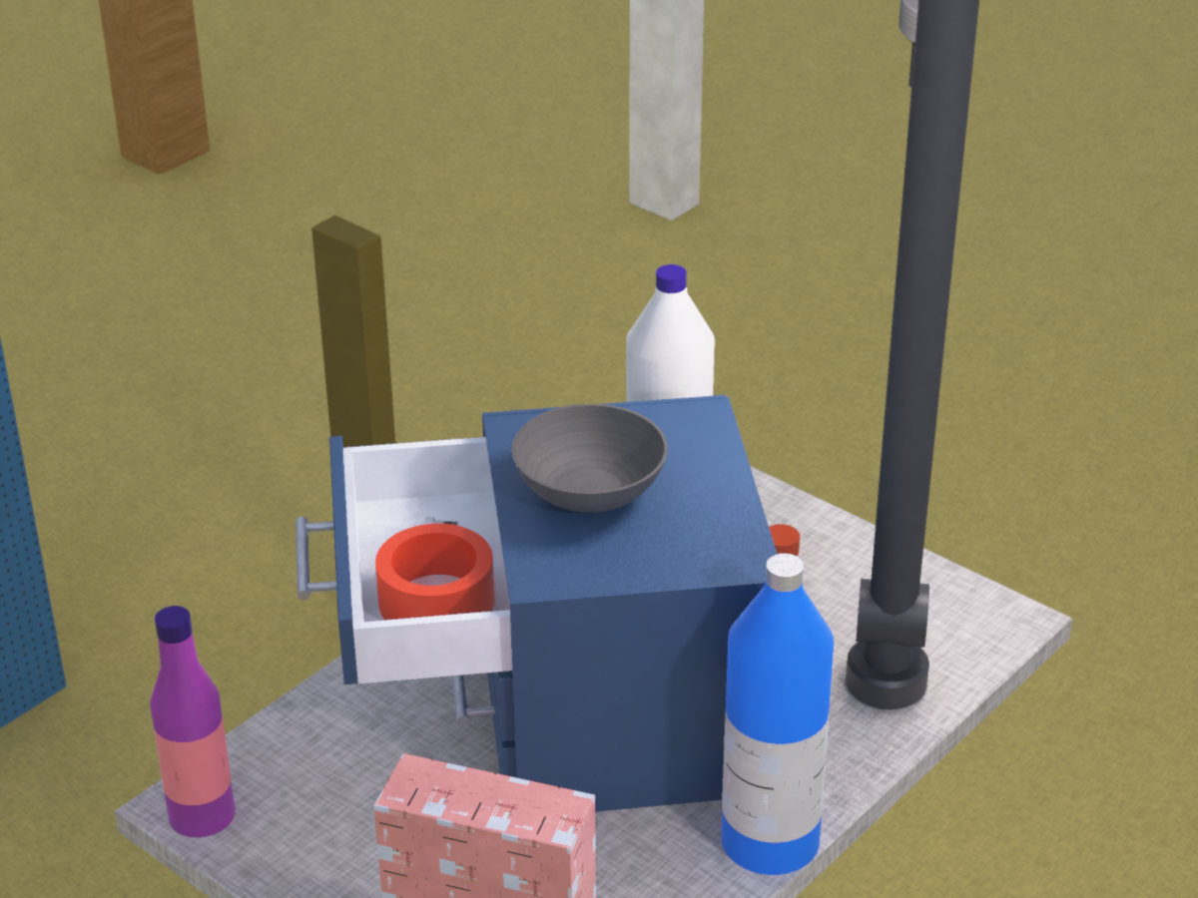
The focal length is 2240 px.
Please tell me the depth of the spot at pixel (834, 868) as seen from the camera.
[1] 6.35 m
[2] 12.80 m
[3] 25.81 m
[4] 3.15 m
Answer: 4
what's the real distance the bottle located at (190, 732) to the bowl located at (589, 456)
[1] 0.43 m
[2] 2.01 m
[3] 0.93 m
Answer: 1
Could you estimate how far the bottle located at (190, 732) is from the camera?
[1] 0.24 m
[2] 0.48 m
[3] 1.93 m
[4] 0.96 m
Answer: 3
